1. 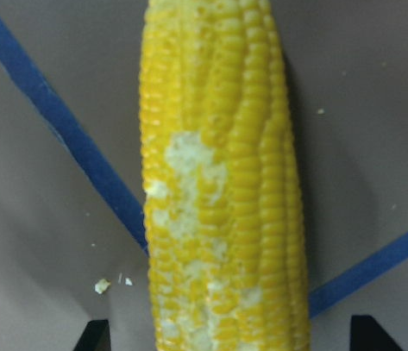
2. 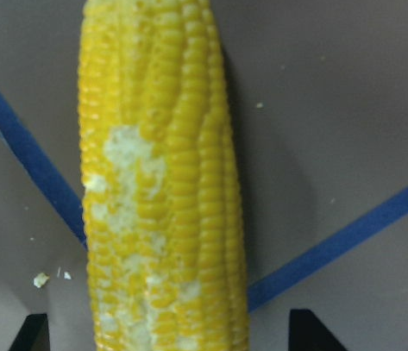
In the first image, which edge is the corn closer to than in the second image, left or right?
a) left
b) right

b

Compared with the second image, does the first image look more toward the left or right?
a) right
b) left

b

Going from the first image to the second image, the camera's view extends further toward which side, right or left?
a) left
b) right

b

